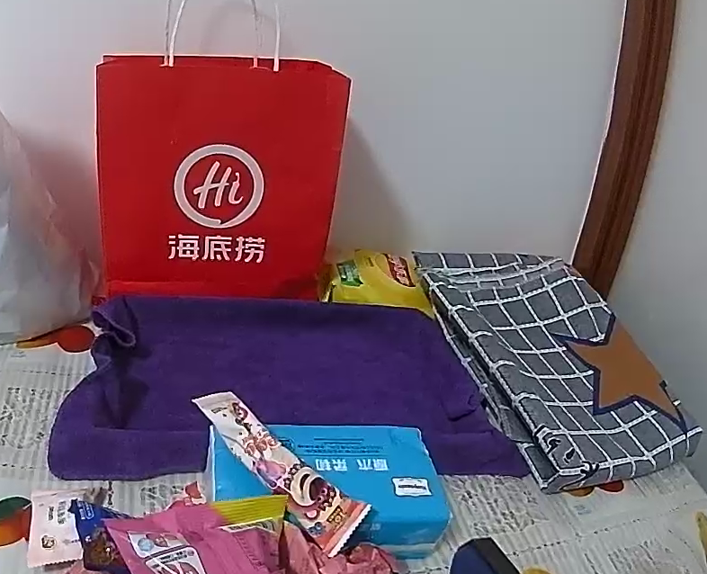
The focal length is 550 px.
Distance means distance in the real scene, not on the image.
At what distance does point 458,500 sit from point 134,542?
10.91 inches

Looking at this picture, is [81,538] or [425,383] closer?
[81,538]

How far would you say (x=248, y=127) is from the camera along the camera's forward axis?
487 mm

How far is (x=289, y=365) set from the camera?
1.745 ft

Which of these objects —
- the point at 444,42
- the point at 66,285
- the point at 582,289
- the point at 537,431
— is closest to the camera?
the point at 537,431

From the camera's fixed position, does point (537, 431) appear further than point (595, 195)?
No

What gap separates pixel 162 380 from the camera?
1.546 feet

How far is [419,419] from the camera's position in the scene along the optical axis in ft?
1.613

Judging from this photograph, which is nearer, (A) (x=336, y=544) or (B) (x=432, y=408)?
(A) (x=336, y=544)

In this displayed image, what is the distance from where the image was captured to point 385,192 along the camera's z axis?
27.74 inches

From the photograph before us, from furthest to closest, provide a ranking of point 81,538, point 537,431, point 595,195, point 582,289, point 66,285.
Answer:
point 595,195, point 582,289, point 66,285, point 537,431, point 81,538

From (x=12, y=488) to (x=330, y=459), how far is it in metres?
0.235

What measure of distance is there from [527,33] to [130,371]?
64.0 cm

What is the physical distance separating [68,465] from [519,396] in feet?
1.279

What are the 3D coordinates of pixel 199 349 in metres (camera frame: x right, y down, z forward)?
(-0.150, 0.060, 0.523)

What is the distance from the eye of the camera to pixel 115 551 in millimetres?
285

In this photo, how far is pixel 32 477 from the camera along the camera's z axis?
0.341 metres

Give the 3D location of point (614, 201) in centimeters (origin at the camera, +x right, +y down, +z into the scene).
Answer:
(40.6, -14.4, 78.0)

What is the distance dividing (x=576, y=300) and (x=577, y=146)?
247 millimetres

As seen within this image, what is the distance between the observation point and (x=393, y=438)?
38.3 cm

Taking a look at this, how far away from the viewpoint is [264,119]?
48.7cm

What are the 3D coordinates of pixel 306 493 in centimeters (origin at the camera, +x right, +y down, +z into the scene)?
(-2.5, 11.7, 29.8)

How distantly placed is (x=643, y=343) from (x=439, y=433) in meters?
0.461
